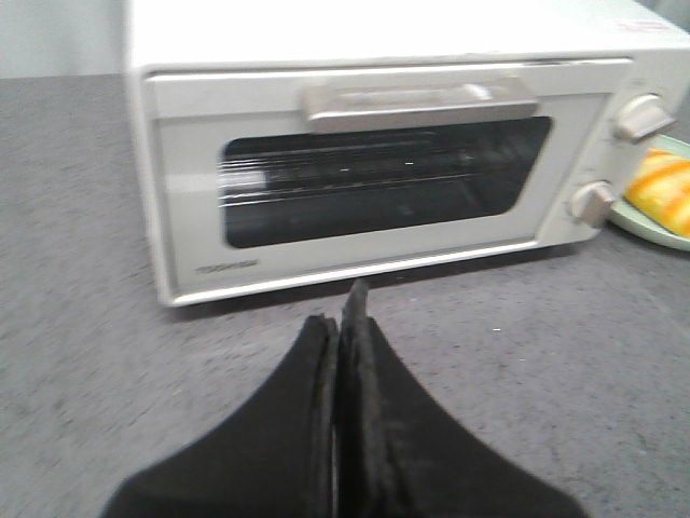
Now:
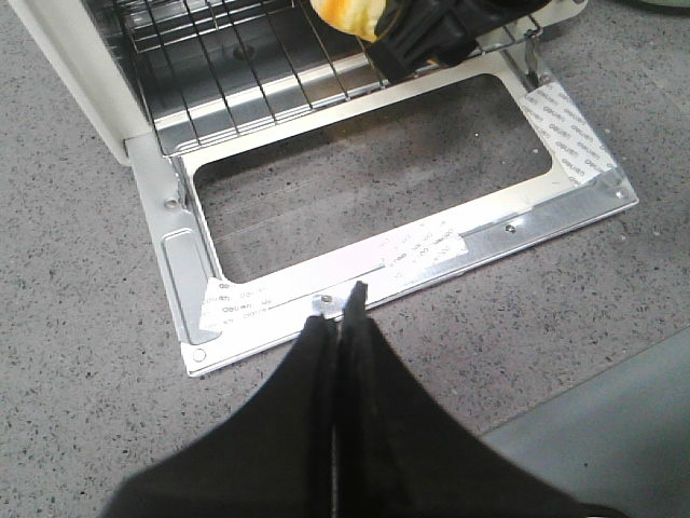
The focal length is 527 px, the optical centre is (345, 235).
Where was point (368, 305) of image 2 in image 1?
hidden
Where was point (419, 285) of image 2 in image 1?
hidden
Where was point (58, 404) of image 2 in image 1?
out of view
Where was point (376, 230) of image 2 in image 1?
hidden
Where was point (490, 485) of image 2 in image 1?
on the gripper
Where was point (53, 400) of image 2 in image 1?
out of view
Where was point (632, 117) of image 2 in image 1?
[640, 335]
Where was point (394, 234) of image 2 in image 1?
hidden
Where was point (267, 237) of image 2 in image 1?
hidden
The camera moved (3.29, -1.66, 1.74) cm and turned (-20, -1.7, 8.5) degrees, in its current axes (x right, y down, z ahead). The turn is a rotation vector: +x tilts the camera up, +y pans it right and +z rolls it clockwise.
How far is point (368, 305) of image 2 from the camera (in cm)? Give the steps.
Match in image 1: hidden, so can't triangulate
Depth ≈ 30.3 cm
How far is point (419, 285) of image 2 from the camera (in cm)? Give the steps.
Match in image 1: hidden, so can't triangulate
Depth ≈ 30.6 cm
